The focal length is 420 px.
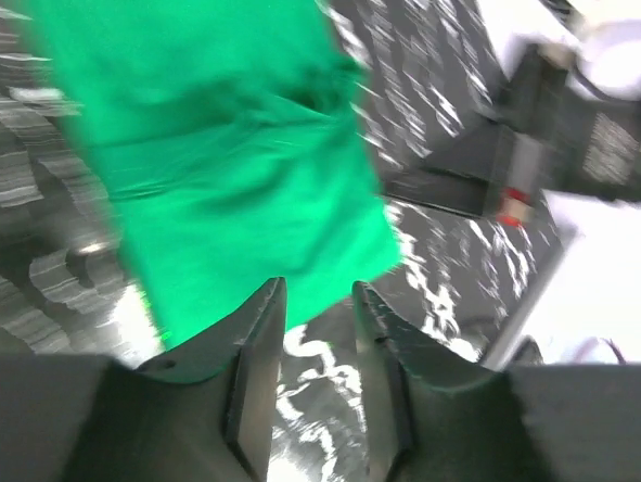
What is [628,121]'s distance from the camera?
212 mm

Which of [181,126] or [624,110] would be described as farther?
[181,126]

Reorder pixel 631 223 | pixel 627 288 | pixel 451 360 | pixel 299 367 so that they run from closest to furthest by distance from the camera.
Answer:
pixel 451 360 < pixel 299 367 < pixel 631 223 < pixel 627 288

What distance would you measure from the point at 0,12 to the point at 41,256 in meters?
0.13

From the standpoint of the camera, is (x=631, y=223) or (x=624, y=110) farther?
(x=631, y=223)

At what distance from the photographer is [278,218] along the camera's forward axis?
30.7 cm

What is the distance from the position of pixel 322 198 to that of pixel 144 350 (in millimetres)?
167

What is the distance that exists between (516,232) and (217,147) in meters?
0.40

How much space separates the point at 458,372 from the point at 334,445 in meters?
0.33

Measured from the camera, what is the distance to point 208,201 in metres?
0.28

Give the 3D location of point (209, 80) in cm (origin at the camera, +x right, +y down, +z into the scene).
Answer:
(-7.5, -10.8, 28.4)

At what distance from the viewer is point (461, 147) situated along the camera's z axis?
25.3 cm

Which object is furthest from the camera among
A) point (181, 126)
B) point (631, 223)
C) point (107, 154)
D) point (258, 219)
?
point (631, 223)

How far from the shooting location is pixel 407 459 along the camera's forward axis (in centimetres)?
6.3

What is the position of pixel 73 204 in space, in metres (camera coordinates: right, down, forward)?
(-0.143, -0.021, 0.243)

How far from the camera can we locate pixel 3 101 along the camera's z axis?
0.733ft

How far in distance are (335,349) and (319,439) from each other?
7.5 centimetres

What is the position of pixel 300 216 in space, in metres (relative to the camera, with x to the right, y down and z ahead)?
(-0.015, -0.018, 0.319)

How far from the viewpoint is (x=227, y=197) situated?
28.7cm

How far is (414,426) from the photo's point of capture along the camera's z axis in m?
0.05

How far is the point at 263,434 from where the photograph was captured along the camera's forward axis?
0.10 m

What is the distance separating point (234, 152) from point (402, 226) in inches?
7.19

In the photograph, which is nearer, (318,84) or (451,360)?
(451,360)
